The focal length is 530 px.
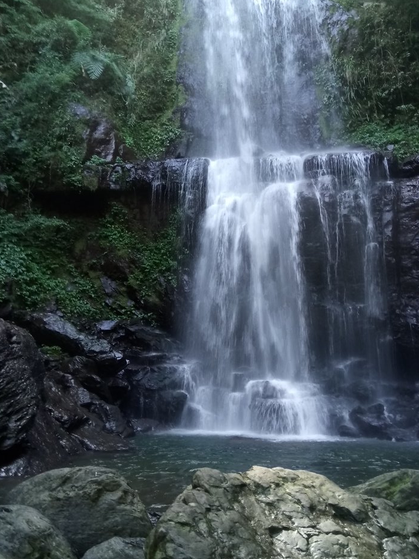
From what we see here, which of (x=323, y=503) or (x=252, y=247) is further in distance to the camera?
(x=252, y=247)

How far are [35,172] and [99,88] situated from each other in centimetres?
425

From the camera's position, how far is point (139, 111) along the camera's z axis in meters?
17.9

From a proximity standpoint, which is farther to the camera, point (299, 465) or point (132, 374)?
point (132, 374)

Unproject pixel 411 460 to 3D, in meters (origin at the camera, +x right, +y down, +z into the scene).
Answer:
(3.16, 2.83, 8.33)

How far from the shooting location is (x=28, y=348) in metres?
8.59

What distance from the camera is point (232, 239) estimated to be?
1425 cm

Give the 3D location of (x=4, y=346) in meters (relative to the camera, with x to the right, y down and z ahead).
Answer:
(-3.03, 0.99, 7.78)

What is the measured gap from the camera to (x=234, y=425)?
11.3 metres

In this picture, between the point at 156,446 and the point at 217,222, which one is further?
the point at 217,222

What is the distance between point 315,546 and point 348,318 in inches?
400

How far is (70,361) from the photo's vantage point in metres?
11.0

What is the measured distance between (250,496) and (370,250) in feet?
34.5

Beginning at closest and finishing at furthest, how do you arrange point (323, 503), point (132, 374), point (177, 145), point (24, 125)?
point (323, 503) → point (132, 374) → point (24, 125) → point (177, 145)

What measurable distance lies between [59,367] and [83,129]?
292 inches

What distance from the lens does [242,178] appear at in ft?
49.5

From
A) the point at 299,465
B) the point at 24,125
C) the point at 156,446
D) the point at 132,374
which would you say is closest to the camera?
the point at 299,465

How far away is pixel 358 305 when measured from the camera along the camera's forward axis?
13.1 metres

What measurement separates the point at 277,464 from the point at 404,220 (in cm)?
772

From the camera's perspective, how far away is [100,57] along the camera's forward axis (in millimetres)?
16100

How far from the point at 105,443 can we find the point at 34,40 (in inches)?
492

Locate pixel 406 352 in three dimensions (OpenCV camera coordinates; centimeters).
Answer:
(467, 174, 1258)

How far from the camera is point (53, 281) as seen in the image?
522 inches
